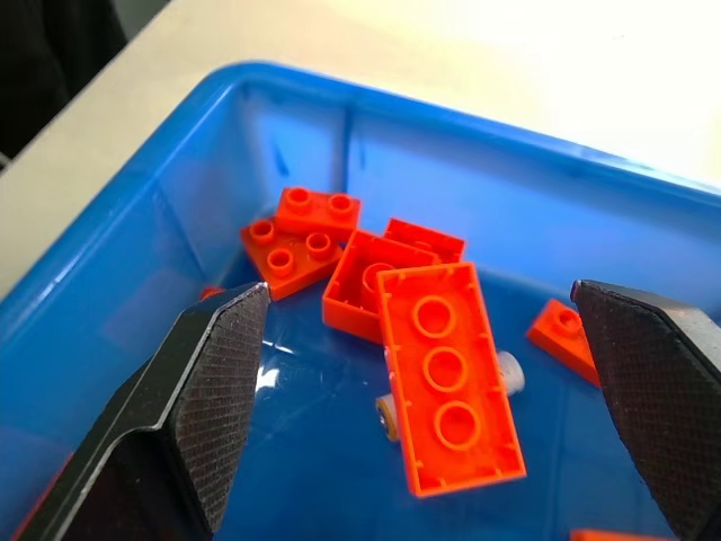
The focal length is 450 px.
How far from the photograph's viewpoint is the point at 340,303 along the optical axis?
0.492 ft

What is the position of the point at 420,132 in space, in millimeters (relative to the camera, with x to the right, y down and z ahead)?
(22, -46, 147)

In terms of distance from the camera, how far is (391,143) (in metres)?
0.153

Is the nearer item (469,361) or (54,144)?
(469,361)

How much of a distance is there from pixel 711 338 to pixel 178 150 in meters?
0.137

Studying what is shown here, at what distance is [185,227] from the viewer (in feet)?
0.490

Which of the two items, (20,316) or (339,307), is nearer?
(20,316)

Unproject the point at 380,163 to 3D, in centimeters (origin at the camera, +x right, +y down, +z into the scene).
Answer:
(0.9, -3.8, 15.9)

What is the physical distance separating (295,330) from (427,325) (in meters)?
0.053

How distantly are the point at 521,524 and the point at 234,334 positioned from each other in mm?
107

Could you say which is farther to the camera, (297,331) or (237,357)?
(297,331)

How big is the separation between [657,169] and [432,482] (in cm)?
11.6

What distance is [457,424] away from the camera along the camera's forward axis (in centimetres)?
12.1

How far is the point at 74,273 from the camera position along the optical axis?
0.112 m

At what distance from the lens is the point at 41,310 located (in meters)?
0.105

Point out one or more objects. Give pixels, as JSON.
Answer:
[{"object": "half-buried battery", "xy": [509, 371]}]

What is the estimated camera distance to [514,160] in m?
0.142

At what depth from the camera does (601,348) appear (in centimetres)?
8.8
